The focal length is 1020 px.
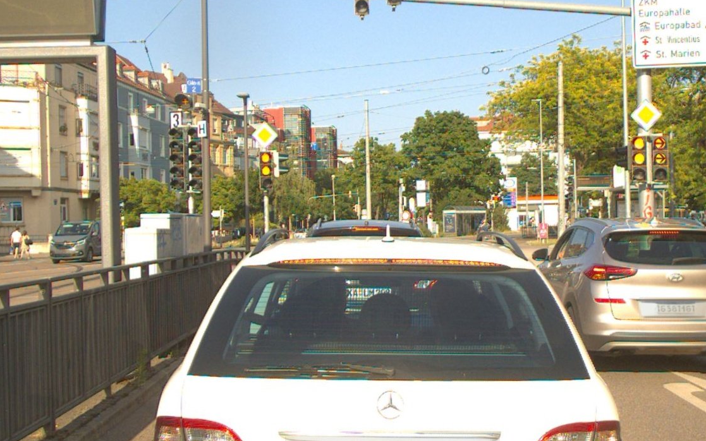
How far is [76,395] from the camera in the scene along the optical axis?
700 centimetres

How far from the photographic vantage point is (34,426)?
20.1 feet

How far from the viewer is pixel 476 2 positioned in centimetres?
1918

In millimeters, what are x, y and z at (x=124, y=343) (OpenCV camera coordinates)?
(-1854, 956, 8374)

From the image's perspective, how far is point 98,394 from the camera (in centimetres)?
737

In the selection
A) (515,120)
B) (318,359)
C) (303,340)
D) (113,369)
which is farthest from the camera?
(515,120)

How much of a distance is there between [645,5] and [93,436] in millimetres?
15037

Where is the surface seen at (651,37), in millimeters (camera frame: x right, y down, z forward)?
(5569, -3253, 18834)

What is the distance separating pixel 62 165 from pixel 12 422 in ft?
252

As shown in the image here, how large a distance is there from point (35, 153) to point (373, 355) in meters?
75.7

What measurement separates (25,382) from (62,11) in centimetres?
359

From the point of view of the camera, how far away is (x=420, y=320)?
359cm

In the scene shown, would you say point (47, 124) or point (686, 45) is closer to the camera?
point (686, 45)

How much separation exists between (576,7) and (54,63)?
12689 mm

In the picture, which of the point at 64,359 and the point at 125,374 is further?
the point at 125,374

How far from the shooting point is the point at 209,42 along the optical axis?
1380cm

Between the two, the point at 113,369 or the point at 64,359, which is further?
the point at 113,369

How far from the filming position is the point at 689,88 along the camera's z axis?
144 feet

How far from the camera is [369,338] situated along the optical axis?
3349 millimetres

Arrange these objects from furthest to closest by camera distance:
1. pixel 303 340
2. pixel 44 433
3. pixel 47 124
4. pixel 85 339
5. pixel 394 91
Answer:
pixel 47 124 → pixel 394 91 → pixel 85 339 → pixel 44 433 → pixel 303 340

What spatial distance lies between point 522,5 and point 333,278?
16.3m

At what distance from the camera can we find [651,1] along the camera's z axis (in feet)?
61.8

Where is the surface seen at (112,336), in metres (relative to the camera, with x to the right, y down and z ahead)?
(-1.84, 0.85, 7.89)
